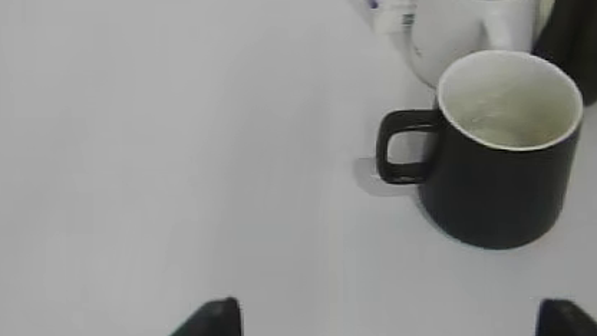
Quick check: width of the cup at 504,121 (cm)?
10.4 centimeters
